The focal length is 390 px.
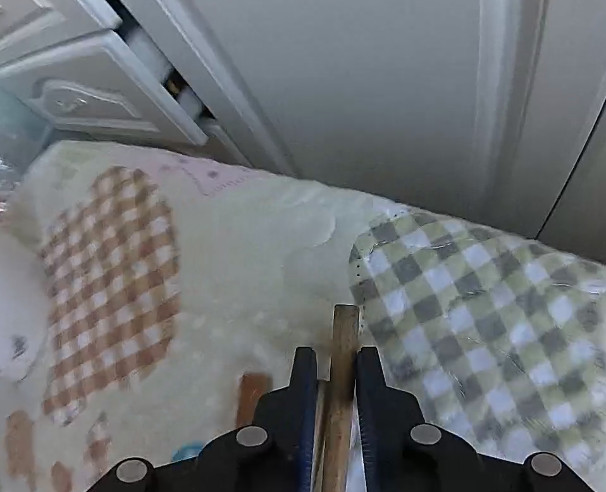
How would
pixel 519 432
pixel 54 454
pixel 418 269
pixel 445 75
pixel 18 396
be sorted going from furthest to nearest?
1. pixel 445 75
2. pixel 18 396
3. pixel 54 454
4. pixel 418 269
5. pixel 519 432

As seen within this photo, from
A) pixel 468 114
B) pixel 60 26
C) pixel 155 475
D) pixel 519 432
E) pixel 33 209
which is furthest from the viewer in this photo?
pixel 60 26

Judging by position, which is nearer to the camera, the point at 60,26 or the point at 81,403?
the point at 81,403

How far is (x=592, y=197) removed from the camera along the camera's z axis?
31.6 cm

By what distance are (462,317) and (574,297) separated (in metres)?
0.043

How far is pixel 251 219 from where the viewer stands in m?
0.167

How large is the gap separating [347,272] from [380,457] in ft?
0.262

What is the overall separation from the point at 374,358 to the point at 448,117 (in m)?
0.282

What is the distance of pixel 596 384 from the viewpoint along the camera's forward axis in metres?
0.099

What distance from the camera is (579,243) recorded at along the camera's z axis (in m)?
0.404

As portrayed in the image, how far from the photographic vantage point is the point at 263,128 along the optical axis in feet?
1.607

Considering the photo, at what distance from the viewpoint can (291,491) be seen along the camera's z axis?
6.4 cm

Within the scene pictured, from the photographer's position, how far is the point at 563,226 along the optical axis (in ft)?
1.290

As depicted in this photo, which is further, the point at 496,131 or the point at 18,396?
the point at 496,131

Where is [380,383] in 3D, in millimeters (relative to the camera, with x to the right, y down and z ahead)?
(20, 36, 96)

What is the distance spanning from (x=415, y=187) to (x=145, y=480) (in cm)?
46.3

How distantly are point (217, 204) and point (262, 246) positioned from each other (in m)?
0.033

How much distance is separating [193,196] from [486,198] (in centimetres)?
36.2

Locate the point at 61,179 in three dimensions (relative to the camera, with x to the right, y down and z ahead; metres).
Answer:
(-0.170, -0.048, 0.234)

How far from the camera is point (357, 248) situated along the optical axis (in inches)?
5.75

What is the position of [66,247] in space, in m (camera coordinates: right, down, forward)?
(-0.145, 0.000, 0.207)

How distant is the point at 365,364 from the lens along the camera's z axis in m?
0.106

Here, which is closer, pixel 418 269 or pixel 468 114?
pixel 418 269
